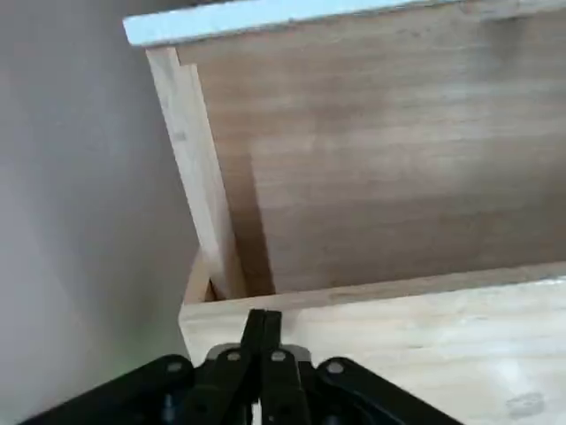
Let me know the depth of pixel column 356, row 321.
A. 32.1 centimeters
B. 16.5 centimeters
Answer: B. 16.5 centimeters
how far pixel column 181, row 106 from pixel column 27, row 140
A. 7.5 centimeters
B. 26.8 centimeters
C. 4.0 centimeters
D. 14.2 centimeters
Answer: B. 26.8 centimeters
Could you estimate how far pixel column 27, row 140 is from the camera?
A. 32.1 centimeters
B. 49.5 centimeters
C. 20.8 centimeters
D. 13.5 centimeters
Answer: A. 32.1 centimeters
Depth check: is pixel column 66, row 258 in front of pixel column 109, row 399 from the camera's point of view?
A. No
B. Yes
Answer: A. No
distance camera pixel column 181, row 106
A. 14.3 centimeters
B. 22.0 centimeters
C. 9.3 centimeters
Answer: A. 14.3 centimeters
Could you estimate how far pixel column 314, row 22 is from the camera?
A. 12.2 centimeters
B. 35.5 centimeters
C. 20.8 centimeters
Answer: A. 12.2 centimeters
